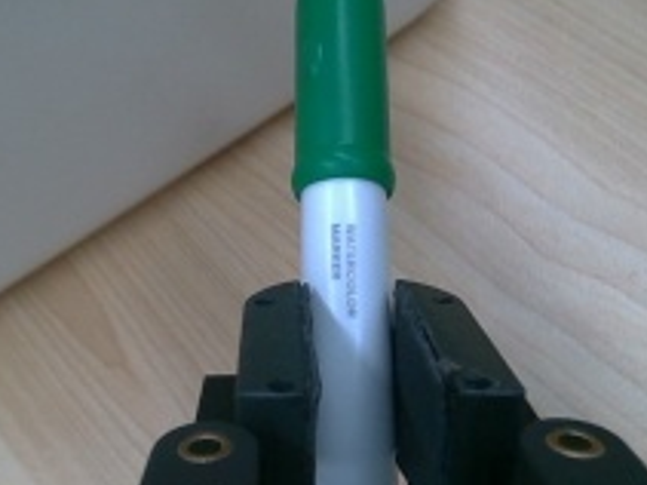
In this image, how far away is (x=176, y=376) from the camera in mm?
182

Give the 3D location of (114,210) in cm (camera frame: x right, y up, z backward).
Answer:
(-5.9, 0.9, -18.8)

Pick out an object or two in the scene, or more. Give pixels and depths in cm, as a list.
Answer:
- green-capped marker (338,170): 11.3 cm

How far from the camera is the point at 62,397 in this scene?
0.598 ft

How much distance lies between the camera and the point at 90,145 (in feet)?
0.527

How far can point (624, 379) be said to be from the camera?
0.566 ft

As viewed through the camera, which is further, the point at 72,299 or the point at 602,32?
the point at 602,32

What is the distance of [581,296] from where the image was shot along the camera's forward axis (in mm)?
182

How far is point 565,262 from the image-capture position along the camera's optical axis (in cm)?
18.6

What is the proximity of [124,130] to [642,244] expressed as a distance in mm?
141

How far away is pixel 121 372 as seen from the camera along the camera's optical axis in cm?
18.4

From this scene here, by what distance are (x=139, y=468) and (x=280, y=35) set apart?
120 mm

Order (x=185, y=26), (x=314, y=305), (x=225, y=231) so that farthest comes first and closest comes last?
1. (x=225, y=231)
2. (x=185, y=26)
3. (x=314, y=305)

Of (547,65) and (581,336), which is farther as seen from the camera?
(547,65)

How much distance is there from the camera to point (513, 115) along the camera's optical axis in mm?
206

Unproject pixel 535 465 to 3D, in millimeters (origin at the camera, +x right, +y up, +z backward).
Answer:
(22, -23, -68)

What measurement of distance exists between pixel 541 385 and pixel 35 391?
139 millimetres

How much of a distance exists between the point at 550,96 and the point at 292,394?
162 mm
